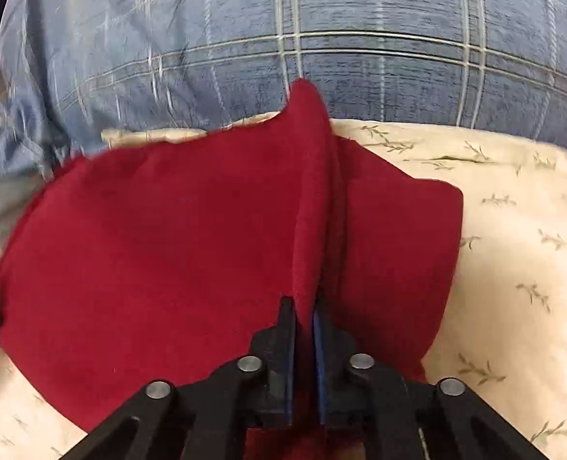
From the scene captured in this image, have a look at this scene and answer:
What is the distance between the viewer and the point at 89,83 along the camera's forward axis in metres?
0.294

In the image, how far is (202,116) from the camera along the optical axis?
11.60 inches

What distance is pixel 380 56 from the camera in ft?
0.674

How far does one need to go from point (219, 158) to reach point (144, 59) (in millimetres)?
180

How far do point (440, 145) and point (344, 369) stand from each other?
0.689 feet

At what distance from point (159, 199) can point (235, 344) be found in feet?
0.390

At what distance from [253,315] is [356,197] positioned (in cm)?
8.3

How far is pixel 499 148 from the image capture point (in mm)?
196

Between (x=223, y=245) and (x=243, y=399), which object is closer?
(x=243, y=399)

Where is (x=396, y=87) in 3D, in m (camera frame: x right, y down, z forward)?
(0.096, -0.123, 0.220)

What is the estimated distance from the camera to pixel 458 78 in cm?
19.2

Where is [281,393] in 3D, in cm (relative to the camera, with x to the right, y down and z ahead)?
(-0.1, 4.3, 6.9)

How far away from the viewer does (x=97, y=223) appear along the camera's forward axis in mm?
186

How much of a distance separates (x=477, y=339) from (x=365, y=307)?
0.211ft

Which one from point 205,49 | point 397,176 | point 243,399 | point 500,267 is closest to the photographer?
point 243,399

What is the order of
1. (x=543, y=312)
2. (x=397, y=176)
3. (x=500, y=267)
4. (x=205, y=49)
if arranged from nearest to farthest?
(x=543, y=312), (x=500, y=267), (x=397, y=176), (x=205, y=49)

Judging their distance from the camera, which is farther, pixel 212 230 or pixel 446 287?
pixel 212 230

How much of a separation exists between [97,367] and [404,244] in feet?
0.569

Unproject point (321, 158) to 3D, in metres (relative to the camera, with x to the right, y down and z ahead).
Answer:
(0.022, -0.041, 0.168)

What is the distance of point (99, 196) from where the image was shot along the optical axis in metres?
0.207

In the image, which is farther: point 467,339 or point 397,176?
point 397,176

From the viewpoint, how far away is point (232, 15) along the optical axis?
8.61 inches

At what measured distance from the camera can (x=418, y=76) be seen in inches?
8.09
